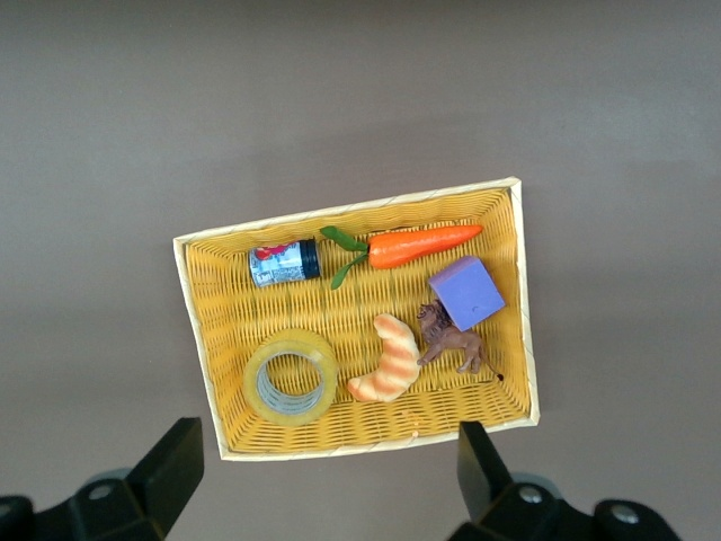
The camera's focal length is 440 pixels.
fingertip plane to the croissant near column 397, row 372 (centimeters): 35.7
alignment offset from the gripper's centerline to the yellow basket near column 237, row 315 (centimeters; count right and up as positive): (-14.7, -4.1)
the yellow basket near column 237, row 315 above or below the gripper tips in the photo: above
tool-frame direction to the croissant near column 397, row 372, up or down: down
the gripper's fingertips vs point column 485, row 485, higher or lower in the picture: higher
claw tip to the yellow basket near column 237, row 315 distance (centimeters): 42.3
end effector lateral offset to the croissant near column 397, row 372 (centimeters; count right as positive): +5.5
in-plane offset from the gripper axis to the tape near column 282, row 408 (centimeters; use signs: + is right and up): (-8.6, -15.0)
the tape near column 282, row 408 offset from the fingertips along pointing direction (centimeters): 35.8
